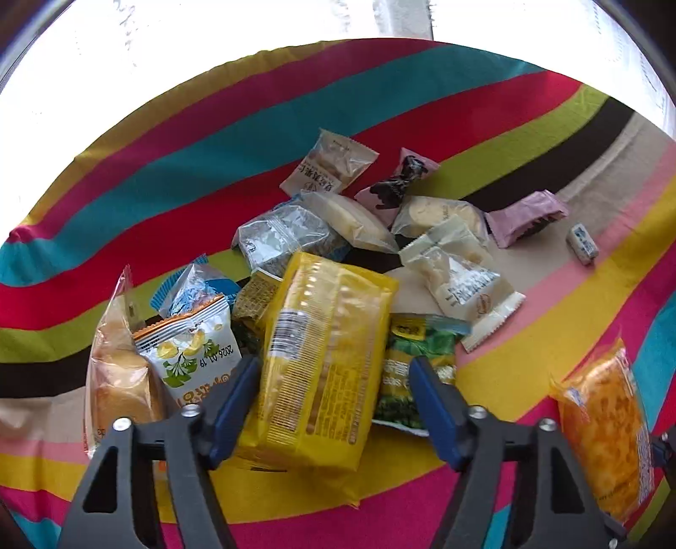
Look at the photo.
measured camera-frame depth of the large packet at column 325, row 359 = 10.2 cm.
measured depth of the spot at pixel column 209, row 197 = 23.0 cm.
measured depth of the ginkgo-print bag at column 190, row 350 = 11.8 cm.
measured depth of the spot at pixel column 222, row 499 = 10.2 cm.
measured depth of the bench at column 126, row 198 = 20.5 cm.
